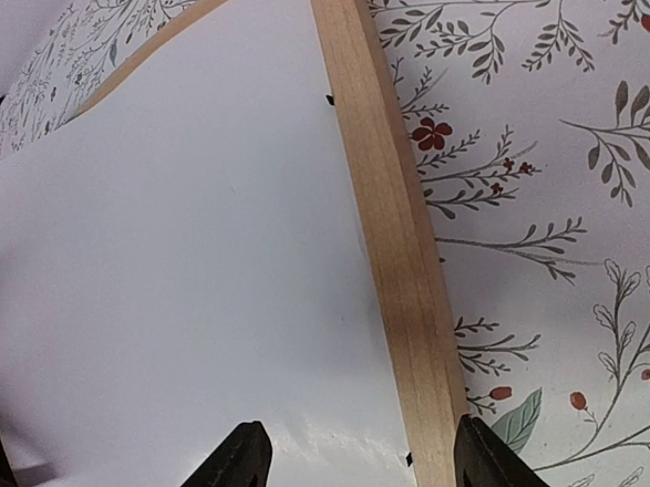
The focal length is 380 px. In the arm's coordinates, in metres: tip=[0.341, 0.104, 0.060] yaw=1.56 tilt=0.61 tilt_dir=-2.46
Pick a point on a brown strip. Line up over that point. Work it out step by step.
Brown strip: pixel (402, 249)
Where the gripper would land: (391, 405)
Offset right in the picture ≈ 0.003 m
Offset up in the picture ≈ 0.052 m
Picture right, in the arm's axes = (cos(yaw), sin(yaw)) = (cos(1.56), sin(1.56)) = (0.011, 1.000)
Picture up, in the arm's axes = (-sin(yaw), cos(yaw)) = (-1.000, 0.011)
Move = offset right × picture right + offset up × picture up = 0.003 × (0.011, 1.000) + 0.052 × (-1.000, 0.011) = (-0.052, 0.004) m
New position = tip + move = (0.341, 0.104) + (-0.052, 0.004) = (0.289, 0.108) m
Distance to move = √((-0.052)² + 0.004²) = 0.052 m
Lined up to begin with (within 0.02 m)? 0.052 ≥ 0.02, so no
